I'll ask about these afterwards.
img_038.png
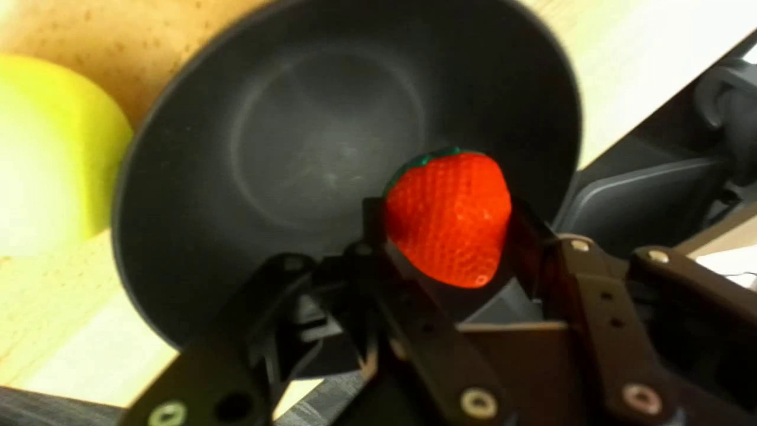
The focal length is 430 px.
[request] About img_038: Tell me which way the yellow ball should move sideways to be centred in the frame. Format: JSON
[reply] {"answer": "right"}
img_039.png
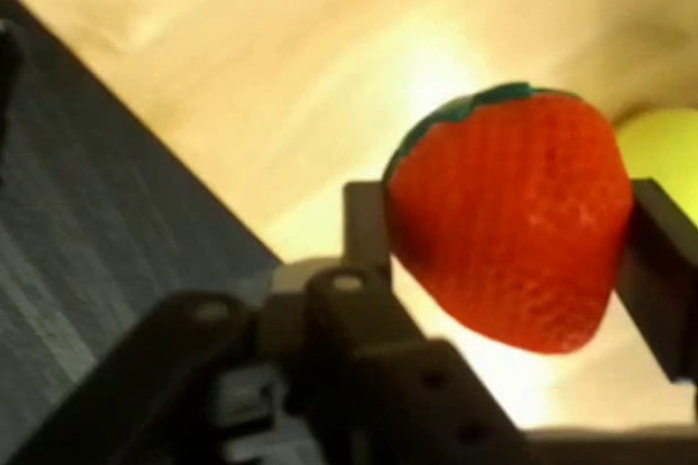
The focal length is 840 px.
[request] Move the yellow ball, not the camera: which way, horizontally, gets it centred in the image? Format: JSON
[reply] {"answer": "left"}
